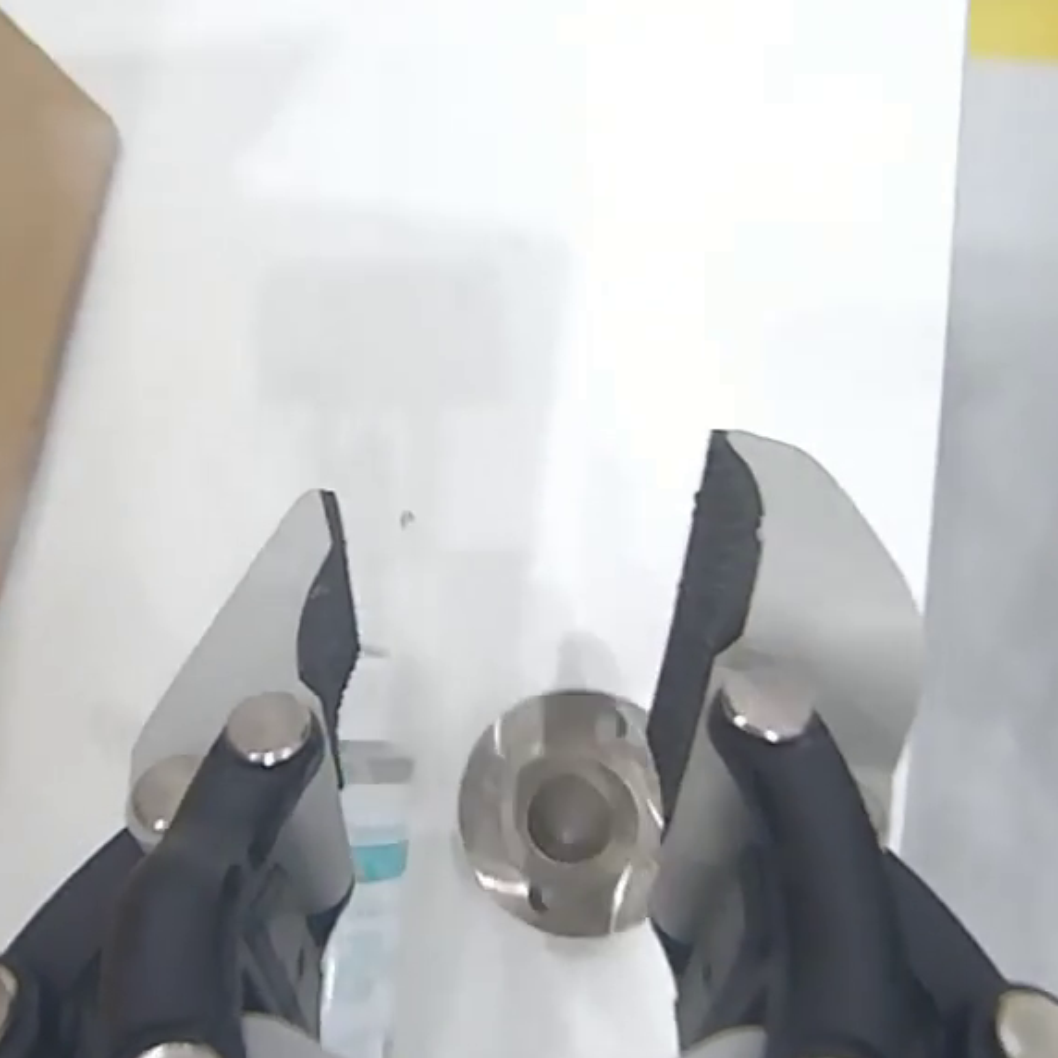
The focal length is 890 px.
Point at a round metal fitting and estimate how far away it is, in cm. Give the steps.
Location: (561, 809)
Opposite edges: (560, 690), (560, 934)
Size in pixels = 934 - 690 = 244 px
Real size ~ 5.5 cm
Distance = focal length * real size / size in pixels = 890 * 5.5 / 244 = 20.1 cm
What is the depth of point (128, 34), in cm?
28.4
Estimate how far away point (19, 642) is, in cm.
25.4
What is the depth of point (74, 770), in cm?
24.3
